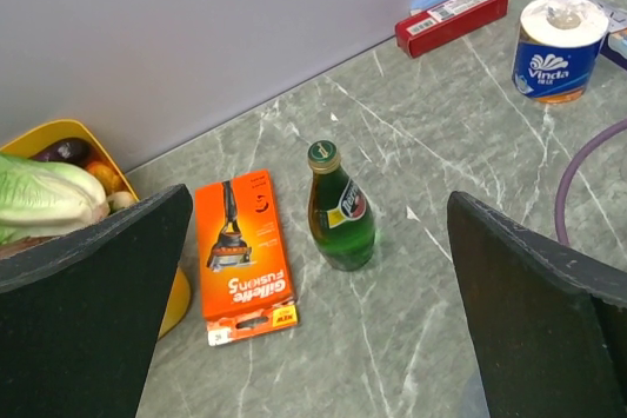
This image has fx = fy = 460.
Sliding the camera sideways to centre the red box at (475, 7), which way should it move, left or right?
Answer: right
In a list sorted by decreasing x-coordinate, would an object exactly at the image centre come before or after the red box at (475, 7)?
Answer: after
